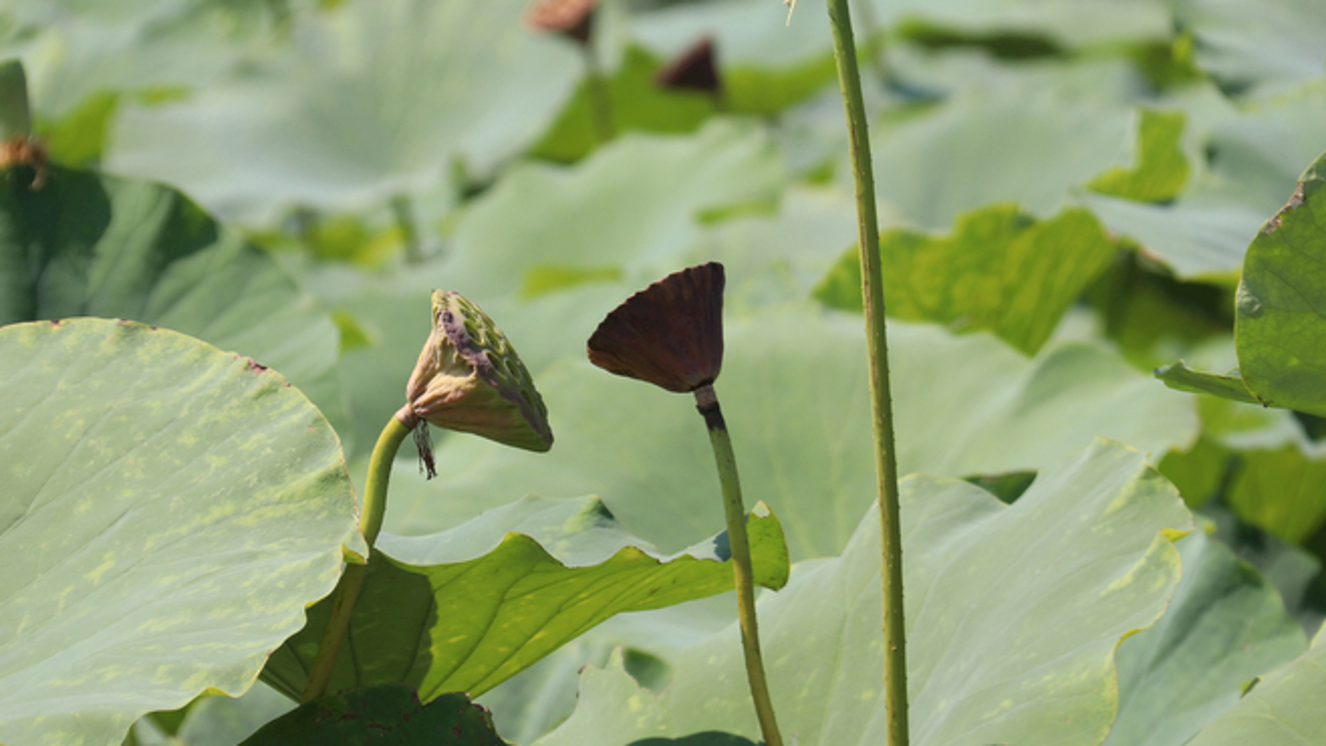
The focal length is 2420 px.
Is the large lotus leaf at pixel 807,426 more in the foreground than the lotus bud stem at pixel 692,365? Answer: no
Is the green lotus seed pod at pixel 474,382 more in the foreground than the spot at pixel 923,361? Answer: yes
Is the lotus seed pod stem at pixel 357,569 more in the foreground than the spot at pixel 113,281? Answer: yes
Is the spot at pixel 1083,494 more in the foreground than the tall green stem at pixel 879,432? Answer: no
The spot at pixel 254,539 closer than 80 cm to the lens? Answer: no
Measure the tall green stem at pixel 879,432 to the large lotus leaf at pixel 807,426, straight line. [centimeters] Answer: 49.1 cm
